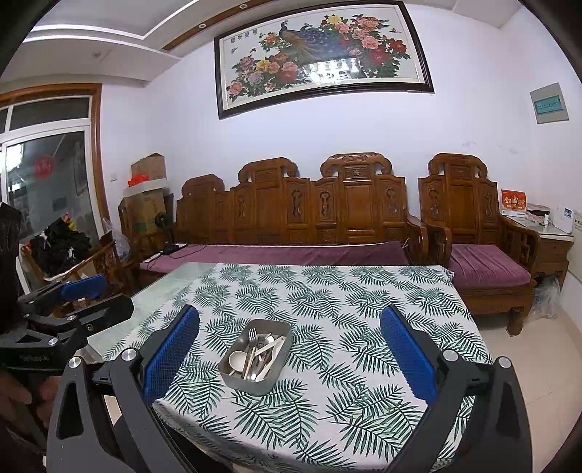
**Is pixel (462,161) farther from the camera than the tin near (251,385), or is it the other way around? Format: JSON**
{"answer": "pixel (462,161)"}

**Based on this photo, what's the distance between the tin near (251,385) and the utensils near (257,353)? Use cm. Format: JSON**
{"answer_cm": 12}

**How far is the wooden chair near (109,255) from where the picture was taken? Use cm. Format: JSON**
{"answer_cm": 114}

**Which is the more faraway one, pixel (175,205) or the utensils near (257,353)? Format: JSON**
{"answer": "pixel (175,205)"}

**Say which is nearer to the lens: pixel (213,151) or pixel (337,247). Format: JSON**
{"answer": "pixel (337,247)"}

